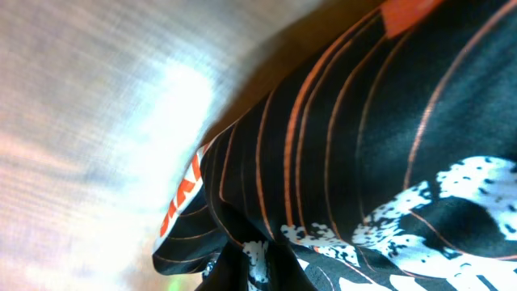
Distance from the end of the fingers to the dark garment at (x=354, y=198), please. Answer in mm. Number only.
39

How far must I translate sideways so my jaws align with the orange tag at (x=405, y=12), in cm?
3.9 to the right

